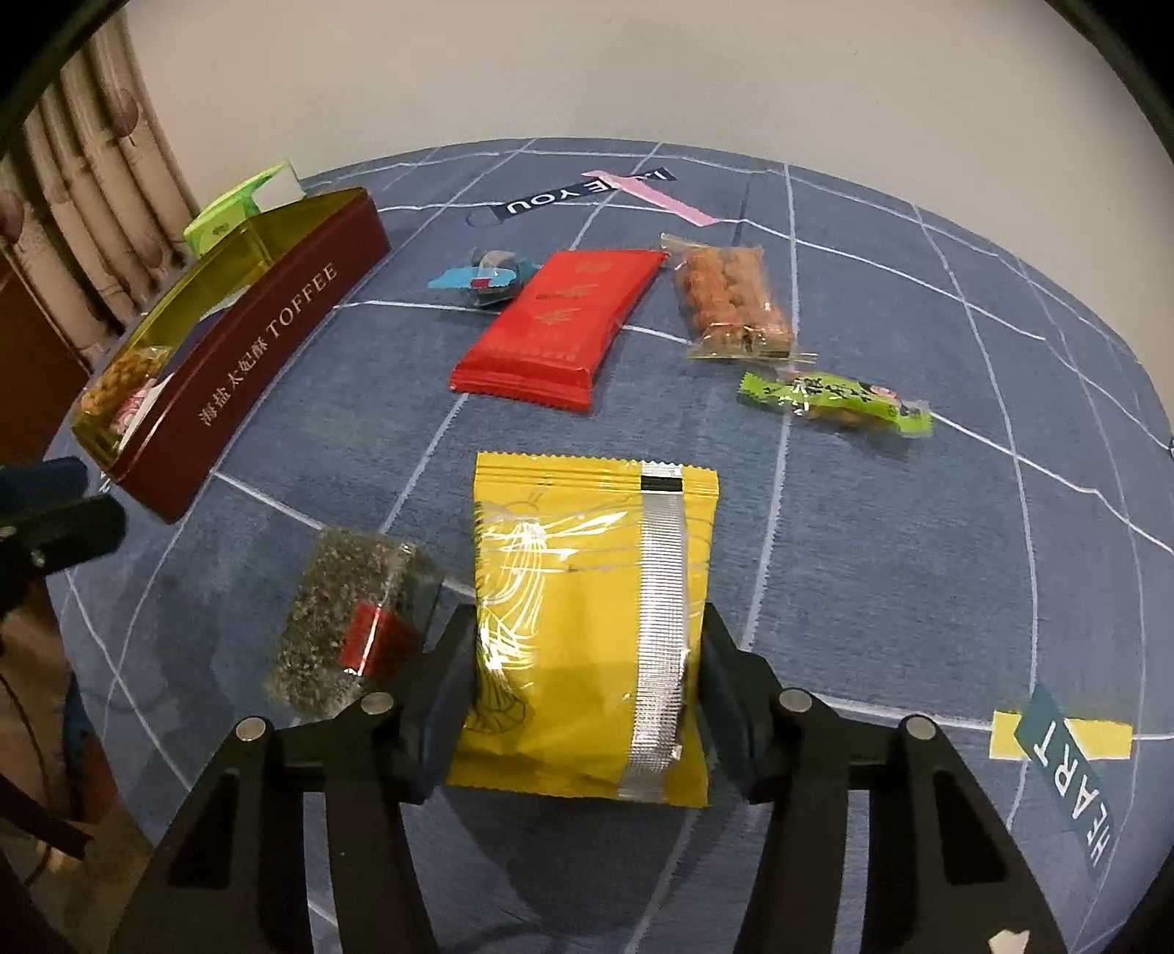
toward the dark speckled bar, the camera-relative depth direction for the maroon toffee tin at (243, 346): closer
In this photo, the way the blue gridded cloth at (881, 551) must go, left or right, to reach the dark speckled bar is left.
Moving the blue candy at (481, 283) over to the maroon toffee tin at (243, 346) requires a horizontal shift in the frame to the left.
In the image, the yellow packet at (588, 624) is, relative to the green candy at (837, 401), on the left.
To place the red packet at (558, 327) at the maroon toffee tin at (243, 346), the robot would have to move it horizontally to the left in the image.
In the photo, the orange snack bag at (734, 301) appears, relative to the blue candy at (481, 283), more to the right.
